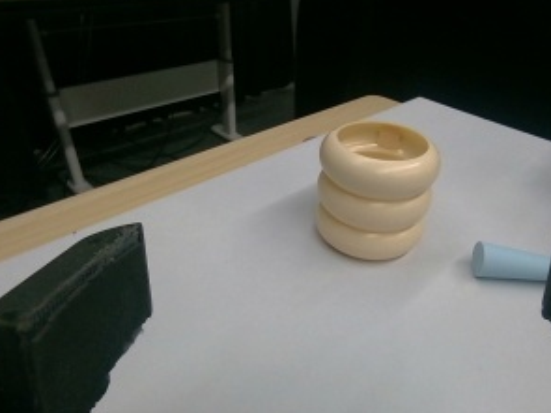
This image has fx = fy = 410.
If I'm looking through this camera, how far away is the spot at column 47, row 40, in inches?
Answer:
Approximately 60.4 inches.
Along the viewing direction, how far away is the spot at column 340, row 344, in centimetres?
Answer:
Approximately 29.0 centimetres.
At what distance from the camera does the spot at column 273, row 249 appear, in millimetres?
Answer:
Approximately 374 millimetres.
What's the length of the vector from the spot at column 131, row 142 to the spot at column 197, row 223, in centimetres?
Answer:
Approximately 176.9 centimetres.
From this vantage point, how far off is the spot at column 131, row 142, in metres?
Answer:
Approximately 2.032 metres.
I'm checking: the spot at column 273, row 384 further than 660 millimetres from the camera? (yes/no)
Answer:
No.
